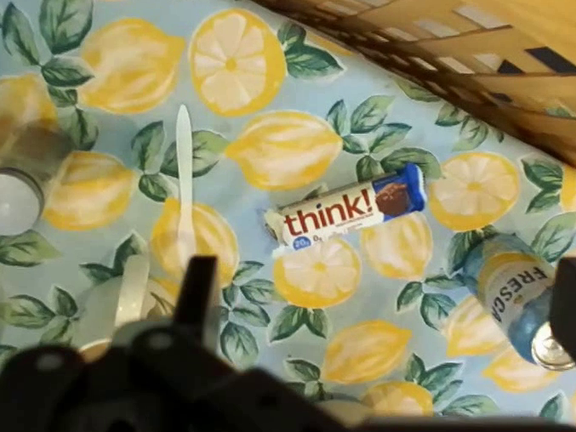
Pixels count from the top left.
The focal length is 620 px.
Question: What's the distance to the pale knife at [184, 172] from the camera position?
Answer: about 19.6 inches

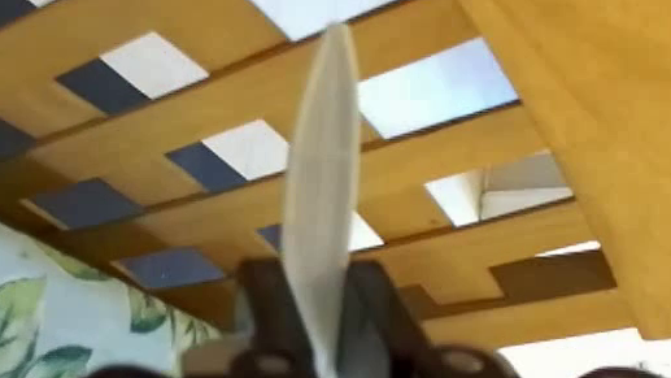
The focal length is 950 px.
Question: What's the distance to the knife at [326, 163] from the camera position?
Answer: about 6.5 inches

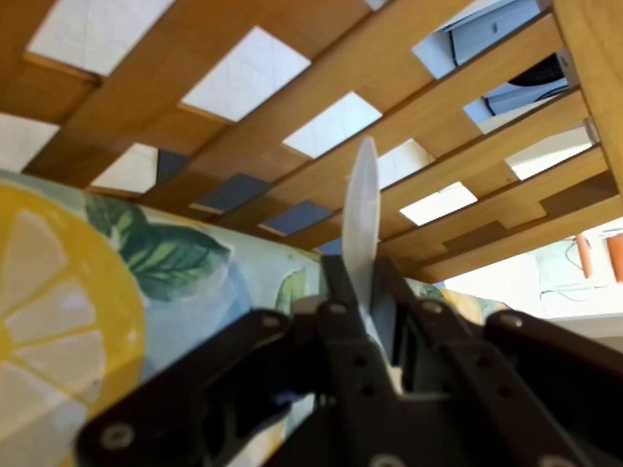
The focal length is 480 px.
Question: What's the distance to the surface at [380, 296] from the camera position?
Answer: about 6.3 inches

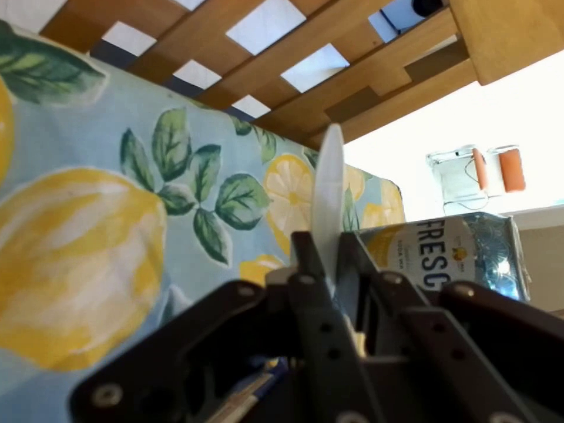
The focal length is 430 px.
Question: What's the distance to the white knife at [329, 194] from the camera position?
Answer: about 6.4 inches

